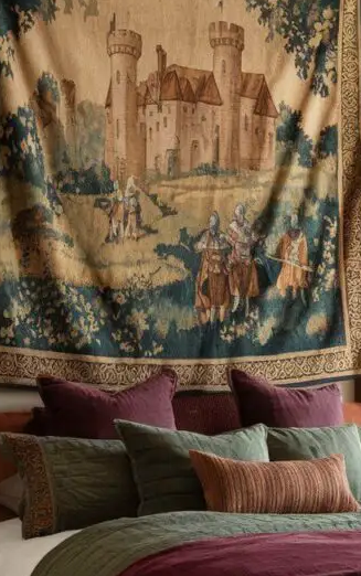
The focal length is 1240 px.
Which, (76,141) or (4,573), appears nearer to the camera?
(4,573)

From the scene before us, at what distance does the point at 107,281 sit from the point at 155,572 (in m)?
1.77

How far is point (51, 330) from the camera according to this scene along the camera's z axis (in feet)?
14.1

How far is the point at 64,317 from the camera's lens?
431cm

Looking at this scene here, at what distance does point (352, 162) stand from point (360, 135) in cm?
11

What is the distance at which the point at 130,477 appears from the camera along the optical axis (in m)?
3.78

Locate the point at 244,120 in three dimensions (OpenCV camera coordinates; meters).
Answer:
(0.24, -0.63, 4.73)

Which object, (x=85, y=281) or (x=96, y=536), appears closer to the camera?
(x=96, y=536)

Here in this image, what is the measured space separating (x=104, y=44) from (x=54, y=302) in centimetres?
93

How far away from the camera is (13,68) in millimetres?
4249

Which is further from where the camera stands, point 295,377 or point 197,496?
point 295,377

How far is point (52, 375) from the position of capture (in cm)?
429

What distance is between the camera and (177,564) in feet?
9.14

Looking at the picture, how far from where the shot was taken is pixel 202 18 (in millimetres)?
4621

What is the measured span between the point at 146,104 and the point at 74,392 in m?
1.13

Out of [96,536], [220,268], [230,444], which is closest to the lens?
[96,536]

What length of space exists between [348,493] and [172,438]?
0.58m

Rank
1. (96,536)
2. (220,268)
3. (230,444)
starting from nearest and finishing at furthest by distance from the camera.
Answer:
(96,536), (230,444), (220,268)

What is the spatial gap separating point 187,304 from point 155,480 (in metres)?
1.00

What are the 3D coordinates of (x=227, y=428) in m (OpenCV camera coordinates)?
(0.17, 0.52, 4.51)

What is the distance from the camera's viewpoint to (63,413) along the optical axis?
13.2 feet

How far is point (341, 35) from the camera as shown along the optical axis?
4.90m

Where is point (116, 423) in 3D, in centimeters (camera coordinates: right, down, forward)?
(-20, 42, 382)
